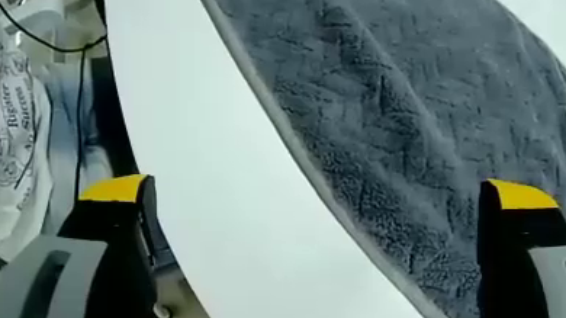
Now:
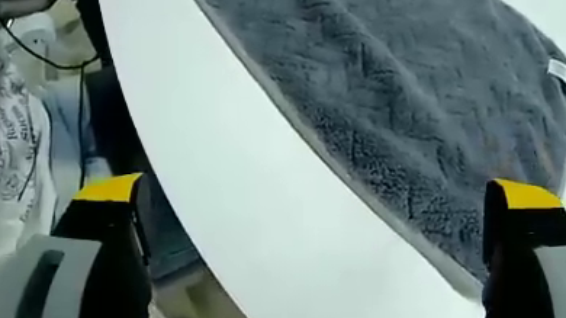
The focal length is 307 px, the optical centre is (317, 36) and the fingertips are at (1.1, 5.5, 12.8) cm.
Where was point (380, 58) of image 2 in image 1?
[400, 94]
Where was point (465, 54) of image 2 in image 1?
[487, 90]
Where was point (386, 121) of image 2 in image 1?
[399, 165]
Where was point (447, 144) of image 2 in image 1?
[459, 194]
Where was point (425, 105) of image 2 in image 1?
[442, 150]
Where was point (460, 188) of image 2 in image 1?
[464, 241]
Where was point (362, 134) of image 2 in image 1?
[372, 183]
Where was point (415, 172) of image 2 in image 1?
[422, 227]
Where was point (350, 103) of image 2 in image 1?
[363, 143]
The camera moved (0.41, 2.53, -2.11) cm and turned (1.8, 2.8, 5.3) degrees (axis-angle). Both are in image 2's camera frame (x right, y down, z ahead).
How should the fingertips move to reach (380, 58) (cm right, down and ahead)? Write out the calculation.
Same point in image 1: (400, 94)
Lens distortion: small
Without the rotation = (400, 94) rotated by (-1.8, -2.8, -5.3) degrees = (390, 96)
Parallax in y = 96 - 58 = 38 px
Pixels from centre = 96 - 36 = 60 px
Depth = (focal length × move down - pixels from centre × move ahead) / parallax = (307 × 2.53 - 60 × (-2.11)) / 38 = (776.71 - (-126.6)) / 38 = 903.31 / 38 = 23.8 cm
Right of the camera = (x - centre x) × depth / focal length = (380 - 317) × 23.8 / 307 = 4.9 cm
Down from the camera = (y - centre y) × depth / focal length = (58 - 36) × 23.8 / 307 = 1.7 cm
From the fingertips = (right, down, depth) - fingertips = (4.9, 1.7, 23.8) - (1.1, 5.5, 12.8) = (3.8, -3.8, 11.0) cm
Between the fingers? no
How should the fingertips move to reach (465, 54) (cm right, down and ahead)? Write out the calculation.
Same point in image 1: (487, 90)
Lens distortion: too large to triangulate
Estimated depth ≈ 26.2 cm
Right of the camera ≈ 13.7 cm
Down from the camera ≈ 1.6 cm
From the fingertips = (right, down, depth) - fingertips = (13.7, 1.6, 26.2) - (1.1, 5.5, 12.8) = (12.6, -3.9, 13.4) cm
Between the fingers? no
